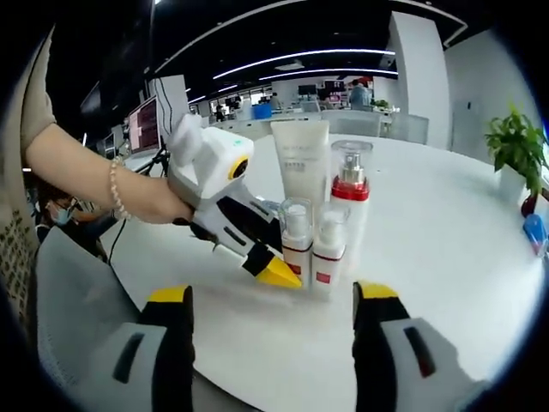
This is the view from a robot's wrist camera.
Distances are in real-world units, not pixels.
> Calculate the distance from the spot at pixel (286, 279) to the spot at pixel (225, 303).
~0.096 m.
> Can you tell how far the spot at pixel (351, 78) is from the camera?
~3.965 m.
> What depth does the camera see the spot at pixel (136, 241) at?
~0.341 m.
